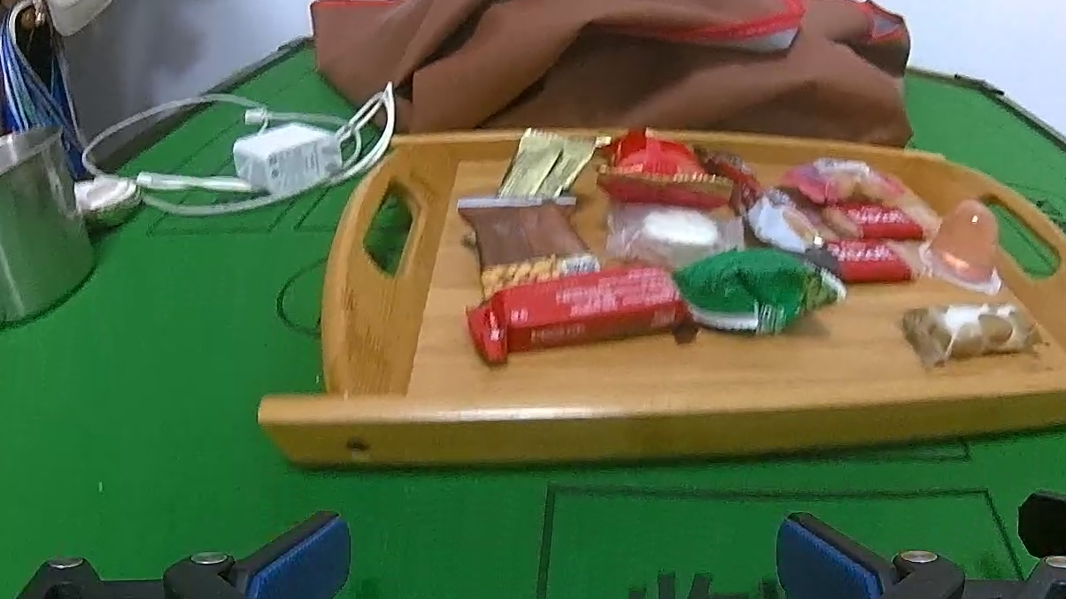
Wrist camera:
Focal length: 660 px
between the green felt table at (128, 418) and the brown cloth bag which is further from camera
The brown cloth bag

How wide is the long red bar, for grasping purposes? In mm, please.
28 mm

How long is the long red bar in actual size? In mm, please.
79 mm

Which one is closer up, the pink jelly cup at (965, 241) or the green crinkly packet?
The green crinkly packet

